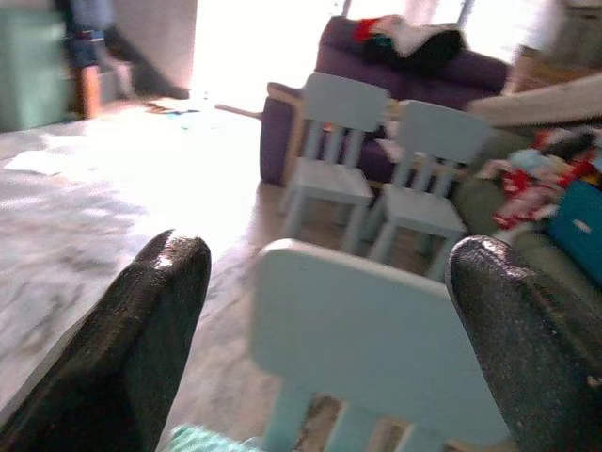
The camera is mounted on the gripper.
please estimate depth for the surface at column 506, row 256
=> 8.7 cm.
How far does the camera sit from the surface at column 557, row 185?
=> 112.3 cm.
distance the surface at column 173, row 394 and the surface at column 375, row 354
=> 37.8 cm.
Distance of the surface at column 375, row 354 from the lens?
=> 42.7 cm.
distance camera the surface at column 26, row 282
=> 108.4 cm.
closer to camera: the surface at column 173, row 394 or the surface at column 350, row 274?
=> The surface at column 173, row 394.
